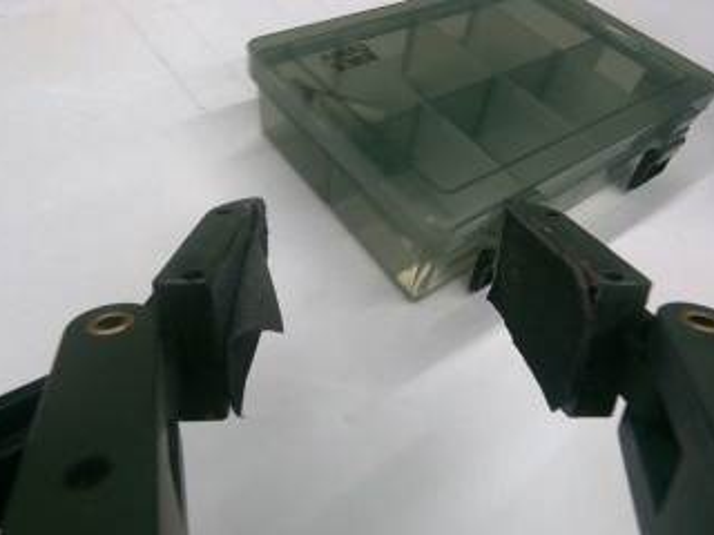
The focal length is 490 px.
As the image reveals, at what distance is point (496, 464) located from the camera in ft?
0.548

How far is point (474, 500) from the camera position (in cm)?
15.9

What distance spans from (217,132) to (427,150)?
11.6cm

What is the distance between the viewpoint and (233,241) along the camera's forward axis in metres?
0.091

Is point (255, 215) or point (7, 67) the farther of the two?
point (7, 67)

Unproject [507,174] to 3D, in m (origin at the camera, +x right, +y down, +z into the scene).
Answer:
(0.057, -0.035, 0.183)

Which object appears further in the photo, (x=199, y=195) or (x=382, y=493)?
(x=199, y=195)

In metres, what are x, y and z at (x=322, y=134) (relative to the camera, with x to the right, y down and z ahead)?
(-0.014, -0.053, 0.192)

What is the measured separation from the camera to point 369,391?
177 millimetres

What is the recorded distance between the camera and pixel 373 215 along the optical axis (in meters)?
0.192

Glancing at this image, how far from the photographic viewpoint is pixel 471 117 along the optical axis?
0.692ft

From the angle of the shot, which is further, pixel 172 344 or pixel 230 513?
pixel 230 513

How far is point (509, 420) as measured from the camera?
0.581 feet

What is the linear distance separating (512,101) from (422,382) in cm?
13.6

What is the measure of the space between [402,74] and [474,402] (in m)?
0.148

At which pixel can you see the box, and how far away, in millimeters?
(476, 123), 208 millimeters

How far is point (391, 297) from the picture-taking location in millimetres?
202

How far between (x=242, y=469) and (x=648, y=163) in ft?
0.762
